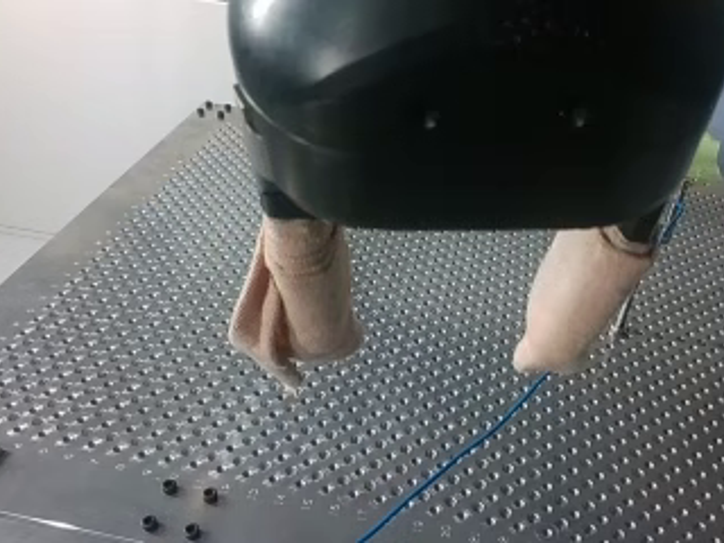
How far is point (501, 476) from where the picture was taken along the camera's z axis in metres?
0.513

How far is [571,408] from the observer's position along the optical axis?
573 mm

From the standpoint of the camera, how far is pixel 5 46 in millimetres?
1619

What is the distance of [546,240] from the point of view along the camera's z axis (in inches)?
31.10

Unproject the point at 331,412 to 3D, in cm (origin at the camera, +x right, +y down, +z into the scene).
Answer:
(-2.5, 11.5, 55.9)

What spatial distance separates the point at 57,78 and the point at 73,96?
0.049 metres

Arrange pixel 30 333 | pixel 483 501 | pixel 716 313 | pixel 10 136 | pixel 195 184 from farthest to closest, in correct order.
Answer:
1. pixel 10 136
2. pixel 195 184
3. pixel 716 313
4. pixel 30 333
5. pixel 483 501

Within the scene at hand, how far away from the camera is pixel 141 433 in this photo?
1.761 feet

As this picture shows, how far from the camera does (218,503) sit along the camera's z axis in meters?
0.486

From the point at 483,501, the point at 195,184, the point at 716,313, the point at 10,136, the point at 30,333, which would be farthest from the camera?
the point at 10,136

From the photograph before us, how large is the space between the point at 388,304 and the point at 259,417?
0.187 meters

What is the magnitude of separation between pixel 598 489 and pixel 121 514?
0.343 m

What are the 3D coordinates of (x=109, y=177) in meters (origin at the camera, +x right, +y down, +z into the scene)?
(-0.617, -0.230, 1.743)

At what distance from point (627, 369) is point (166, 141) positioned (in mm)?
664

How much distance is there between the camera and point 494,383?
1.948 feet

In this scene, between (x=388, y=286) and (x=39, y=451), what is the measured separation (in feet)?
1.124

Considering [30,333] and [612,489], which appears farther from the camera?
[30,333]

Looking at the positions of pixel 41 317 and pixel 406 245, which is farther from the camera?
pixel 406 245

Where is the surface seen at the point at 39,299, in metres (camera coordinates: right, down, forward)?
(-0.301, 0.027, 0.665)

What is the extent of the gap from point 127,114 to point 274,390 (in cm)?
123.4

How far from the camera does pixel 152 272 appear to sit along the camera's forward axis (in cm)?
70.7

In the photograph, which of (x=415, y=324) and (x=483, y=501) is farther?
(x=415, y=324)

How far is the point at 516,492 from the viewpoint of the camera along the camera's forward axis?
1.645ft
